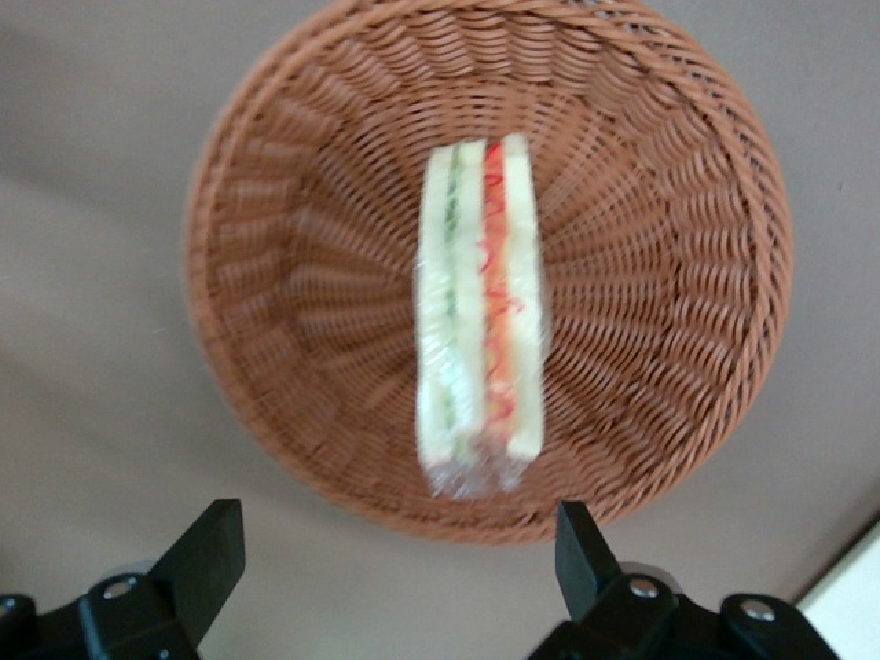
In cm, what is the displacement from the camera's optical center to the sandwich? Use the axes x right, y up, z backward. 1.4, 0.8, -21.6
